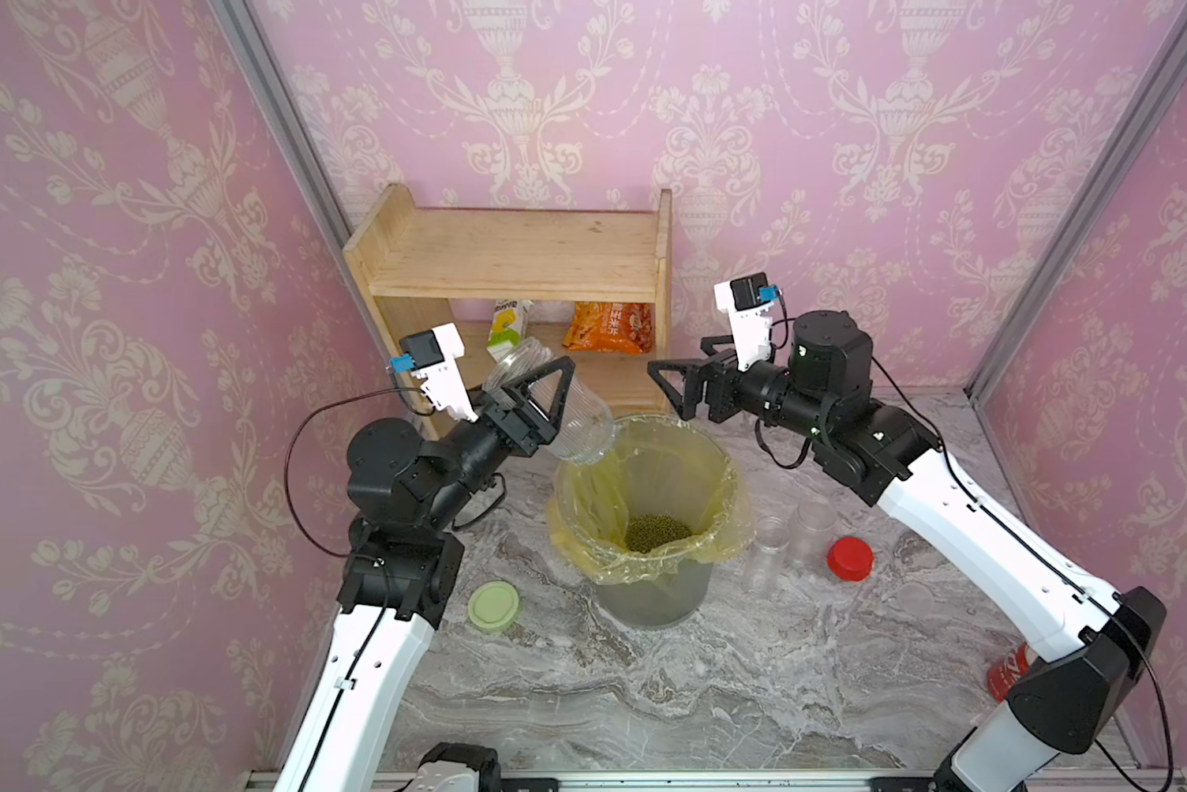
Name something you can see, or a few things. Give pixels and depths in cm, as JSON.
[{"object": "mesh trash bin", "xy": [668, 597], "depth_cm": 82.1}]
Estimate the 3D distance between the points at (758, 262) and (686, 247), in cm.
13.5
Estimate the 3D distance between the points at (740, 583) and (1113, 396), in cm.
64.6
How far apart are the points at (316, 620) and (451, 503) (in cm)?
59.1
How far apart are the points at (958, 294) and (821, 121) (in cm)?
43.7
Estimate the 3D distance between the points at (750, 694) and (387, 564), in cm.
56.7
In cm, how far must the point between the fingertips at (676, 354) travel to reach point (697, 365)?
10.6
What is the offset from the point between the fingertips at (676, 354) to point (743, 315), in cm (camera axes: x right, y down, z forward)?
6.5, -2.5, -8.9
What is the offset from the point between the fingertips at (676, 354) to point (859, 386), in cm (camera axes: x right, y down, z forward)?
16.1, 5.3, -15.2
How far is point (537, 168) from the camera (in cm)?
90.5
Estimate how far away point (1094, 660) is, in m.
0.41
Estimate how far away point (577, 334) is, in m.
0.97
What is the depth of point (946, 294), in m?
1.08
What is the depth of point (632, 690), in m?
0.85
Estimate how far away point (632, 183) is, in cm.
92.1
